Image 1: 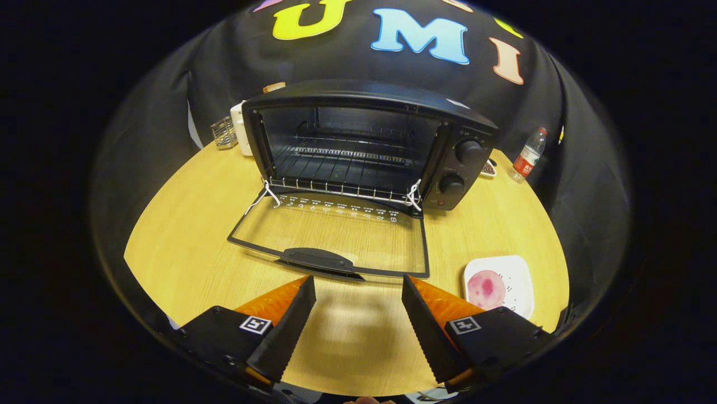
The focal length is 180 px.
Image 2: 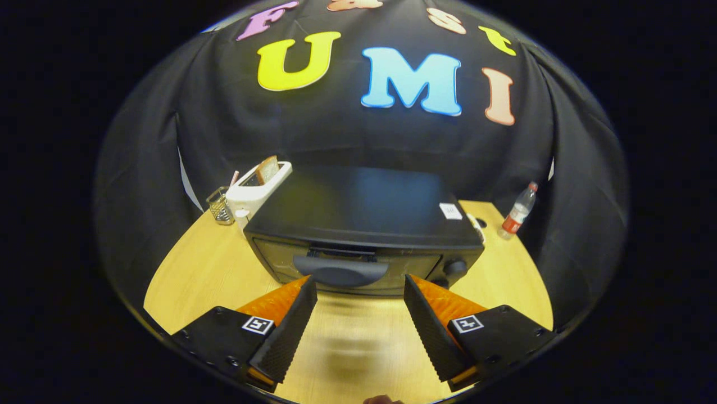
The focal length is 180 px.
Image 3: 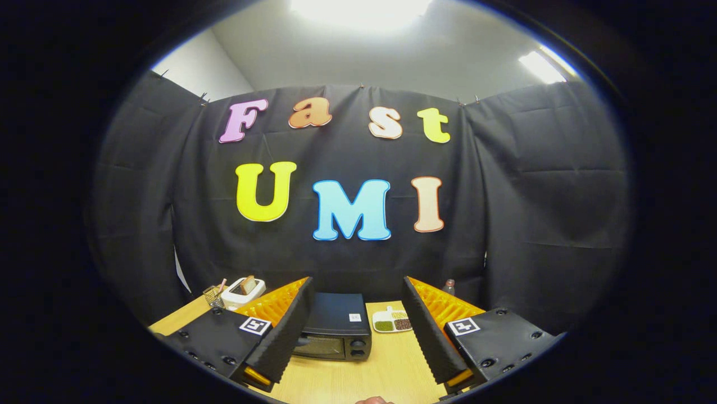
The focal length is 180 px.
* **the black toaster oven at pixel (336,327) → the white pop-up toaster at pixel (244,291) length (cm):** 33.3
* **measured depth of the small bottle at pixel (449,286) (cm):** 52.8
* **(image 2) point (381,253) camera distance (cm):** 18.5
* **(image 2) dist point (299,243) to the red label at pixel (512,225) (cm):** 56.5
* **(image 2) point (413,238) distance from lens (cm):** 19.1
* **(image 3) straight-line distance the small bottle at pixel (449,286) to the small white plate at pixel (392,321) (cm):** 25.9
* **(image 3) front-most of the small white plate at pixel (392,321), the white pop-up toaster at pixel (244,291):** white pop-up toaster
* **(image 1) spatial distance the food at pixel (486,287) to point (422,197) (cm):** 18.7
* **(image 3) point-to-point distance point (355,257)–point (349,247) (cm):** 6.5
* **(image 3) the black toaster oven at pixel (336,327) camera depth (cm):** 30.5
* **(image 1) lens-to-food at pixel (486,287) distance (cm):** 18.0
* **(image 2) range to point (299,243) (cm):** 18.8
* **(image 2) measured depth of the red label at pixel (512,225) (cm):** 38.8
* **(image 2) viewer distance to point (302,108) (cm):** 53.4
